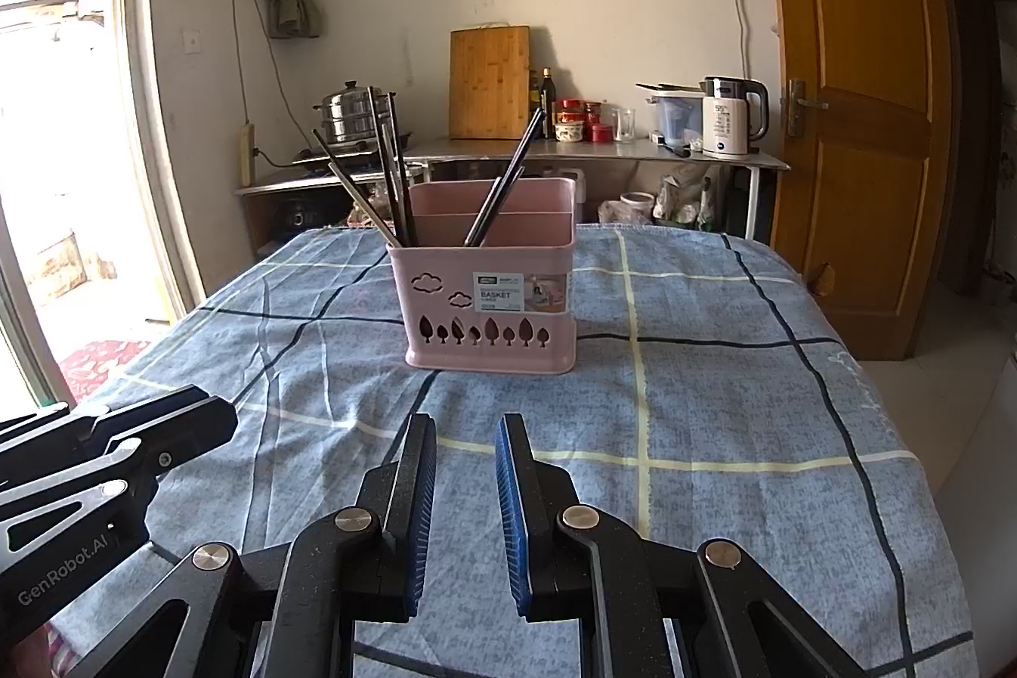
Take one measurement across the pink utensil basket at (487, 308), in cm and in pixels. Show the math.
Actual size ≈ 13.8 cm
Edge pixels: (395, 277), (570, 275)
Size in pixels = √((570 - 395)² + (277 - 275)²) = 175 px
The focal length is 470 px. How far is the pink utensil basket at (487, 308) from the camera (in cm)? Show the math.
Depth = focal length × actual size / size in pixels = 470 × 13.8 / 175 = 37.1 cm
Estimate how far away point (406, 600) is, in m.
0.065
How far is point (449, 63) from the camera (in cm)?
163.0
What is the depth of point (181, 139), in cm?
127.8
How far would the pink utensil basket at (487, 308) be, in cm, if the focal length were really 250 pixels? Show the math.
Depth = focal length × actual size / size in pixels = 250 × 13.8 / 175 = 19.7 cm
